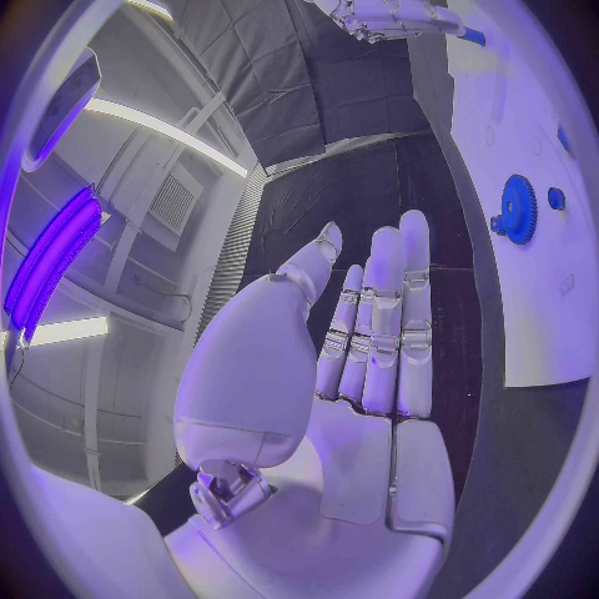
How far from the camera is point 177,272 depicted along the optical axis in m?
1.528

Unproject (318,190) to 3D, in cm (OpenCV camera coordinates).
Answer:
(10.9, -57.5, 99.8)

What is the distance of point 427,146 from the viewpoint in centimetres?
68.9

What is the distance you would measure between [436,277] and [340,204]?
59.4cm

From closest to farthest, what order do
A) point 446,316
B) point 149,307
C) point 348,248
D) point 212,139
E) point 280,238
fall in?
point 446,316 < point 348,248 < point 280,238 < point 149,307 < point 212,139

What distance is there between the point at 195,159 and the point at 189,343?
1633mm

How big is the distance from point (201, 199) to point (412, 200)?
6.735ft

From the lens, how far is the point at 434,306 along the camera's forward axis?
57.4 centimetres

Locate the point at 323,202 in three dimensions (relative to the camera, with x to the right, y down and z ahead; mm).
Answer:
(133, -479, 953)

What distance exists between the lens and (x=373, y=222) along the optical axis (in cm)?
77.4

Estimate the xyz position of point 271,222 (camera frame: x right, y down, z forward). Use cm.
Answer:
(-21.4, -44.7, 113.5)

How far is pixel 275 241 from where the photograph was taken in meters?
1.068

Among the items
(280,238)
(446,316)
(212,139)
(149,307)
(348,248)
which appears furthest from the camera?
(212,139)

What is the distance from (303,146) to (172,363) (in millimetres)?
1908

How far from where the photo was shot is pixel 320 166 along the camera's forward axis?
1055mm

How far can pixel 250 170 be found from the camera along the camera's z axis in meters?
1.570

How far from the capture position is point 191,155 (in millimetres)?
1388

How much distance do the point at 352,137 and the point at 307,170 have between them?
373 millimetres

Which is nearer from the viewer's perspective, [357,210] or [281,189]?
[357,210]

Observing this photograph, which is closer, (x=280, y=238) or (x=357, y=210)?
(x=357, y=210)

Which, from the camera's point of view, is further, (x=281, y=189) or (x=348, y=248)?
(x=281, y=189)

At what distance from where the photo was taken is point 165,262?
4.714ft

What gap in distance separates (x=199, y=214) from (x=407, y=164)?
2.001m
